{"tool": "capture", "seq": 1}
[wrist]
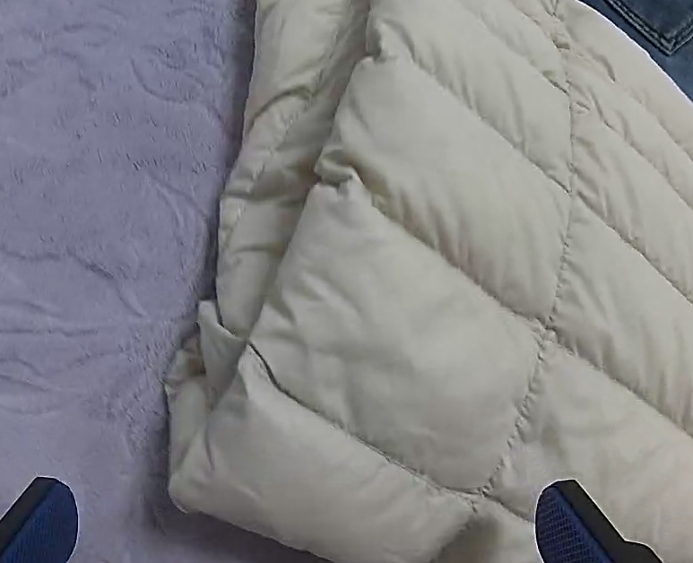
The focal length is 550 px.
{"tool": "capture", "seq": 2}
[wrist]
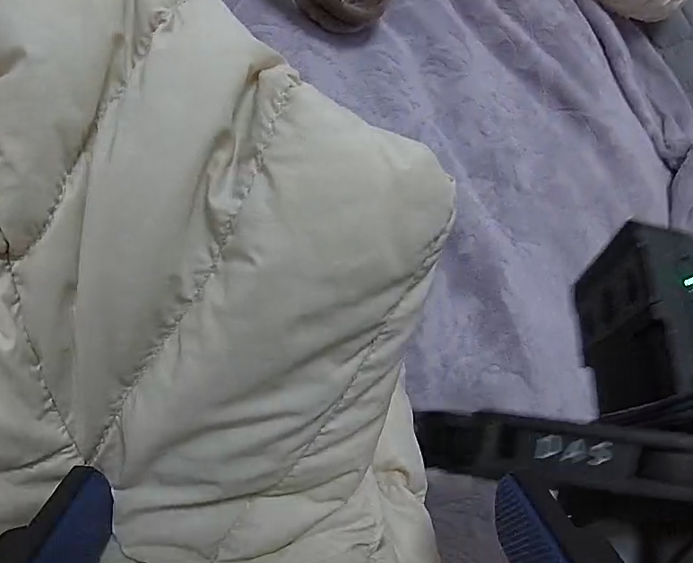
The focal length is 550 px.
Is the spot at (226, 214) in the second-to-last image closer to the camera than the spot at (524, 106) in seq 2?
Yes
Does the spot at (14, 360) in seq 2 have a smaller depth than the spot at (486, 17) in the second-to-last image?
Yes
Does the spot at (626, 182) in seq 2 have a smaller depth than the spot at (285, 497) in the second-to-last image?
No
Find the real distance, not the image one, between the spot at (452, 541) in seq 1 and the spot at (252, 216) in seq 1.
~10 cm
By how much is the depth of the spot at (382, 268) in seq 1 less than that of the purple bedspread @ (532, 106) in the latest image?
34 cm
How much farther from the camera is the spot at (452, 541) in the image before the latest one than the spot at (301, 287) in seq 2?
2 cm
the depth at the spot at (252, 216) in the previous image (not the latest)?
~14 cm
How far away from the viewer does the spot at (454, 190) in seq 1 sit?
~13 cm
